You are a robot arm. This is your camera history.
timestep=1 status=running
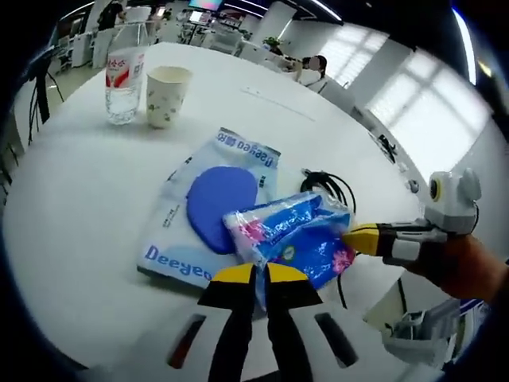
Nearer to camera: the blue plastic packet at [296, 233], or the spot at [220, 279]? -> The spot at [220, 279]
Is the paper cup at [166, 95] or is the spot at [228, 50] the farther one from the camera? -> The spot at [228, 50]
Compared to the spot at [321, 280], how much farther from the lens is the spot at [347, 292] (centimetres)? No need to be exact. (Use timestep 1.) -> ~4cm
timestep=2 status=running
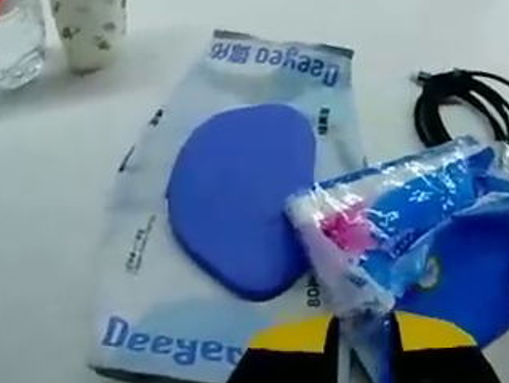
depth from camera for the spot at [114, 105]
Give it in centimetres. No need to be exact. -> ~21cm
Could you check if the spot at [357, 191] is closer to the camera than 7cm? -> No
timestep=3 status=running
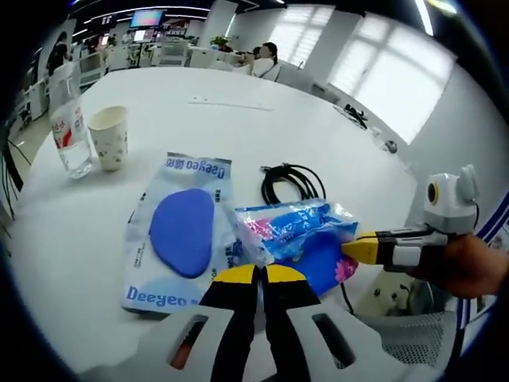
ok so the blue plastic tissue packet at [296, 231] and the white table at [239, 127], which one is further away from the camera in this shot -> The white table
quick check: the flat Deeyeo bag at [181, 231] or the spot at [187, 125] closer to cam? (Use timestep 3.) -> The flat Deeyeo bag at [181, 231]
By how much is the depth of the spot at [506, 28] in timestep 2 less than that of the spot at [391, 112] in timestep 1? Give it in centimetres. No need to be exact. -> 149cm
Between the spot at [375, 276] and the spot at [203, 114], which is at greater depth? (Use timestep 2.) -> The spot at [203, 114]
